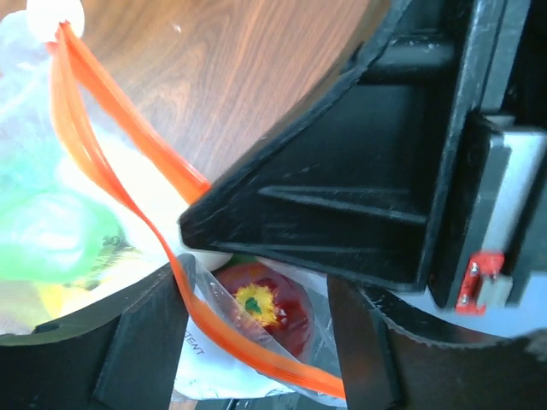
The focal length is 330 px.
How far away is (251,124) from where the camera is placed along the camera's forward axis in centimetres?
37.4

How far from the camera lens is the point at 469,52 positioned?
0.219 feet

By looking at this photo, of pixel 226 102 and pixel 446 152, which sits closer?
pixel 446 152

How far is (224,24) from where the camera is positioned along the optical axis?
0.38 m

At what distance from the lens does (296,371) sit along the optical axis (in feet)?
0.47

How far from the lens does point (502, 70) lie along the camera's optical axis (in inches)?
2.66

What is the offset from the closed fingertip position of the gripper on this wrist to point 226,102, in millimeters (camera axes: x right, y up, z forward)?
(-50, 140, 217)

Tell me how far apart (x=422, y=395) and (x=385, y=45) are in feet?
0.23

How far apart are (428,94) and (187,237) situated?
0.08 m

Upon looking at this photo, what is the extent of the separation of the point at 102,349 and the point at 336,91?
0.08 meters

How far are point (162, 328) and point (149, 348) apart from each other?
1.1 centimetres

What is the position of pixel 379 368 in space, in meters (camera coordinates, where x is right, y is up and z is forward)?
(0.023, -0.038, 0.077)

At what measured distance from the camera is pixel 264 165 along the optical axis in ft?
0.32

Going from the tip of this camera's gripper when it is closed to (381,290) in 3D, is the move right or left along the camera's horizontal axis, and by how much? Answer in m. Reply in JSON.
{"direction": "right", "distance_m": 0.040}

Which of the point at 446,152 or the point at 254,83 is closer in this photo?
the point at 446,152

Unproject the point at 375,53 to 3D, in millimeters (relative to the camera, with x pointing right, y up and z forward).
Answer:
(21, 33, 72)

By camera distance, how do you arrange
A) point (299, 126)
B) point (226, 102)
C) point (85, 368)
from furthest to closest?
point (226, 102) > point (299, 126) > point (85, 368)

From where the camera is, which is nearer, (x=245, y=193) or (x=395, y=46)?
(x=395, y=46)

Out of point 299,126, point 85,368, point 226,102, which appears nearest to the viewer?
point 85,368

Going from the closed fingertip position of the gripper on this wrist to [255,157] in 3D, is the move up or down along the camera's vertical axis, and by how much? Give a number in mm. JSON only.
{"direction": "up", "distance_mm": 39}

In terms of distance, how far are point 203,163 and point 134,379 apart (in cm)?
27.9

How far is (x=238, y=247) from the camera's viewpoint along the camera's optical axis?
0.11m

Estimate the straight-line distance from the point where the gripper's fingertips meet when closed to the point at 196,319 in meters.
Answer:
0.04

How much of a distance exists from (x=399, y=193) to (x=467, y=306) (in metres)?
0.03

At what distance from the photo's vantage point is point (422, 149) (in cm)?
8.6

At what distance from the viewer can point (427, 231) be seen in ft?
0.28

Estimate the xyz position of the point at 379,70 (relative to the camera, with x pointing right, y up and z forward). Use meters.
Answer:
(0.023, 0.031, 0.076)
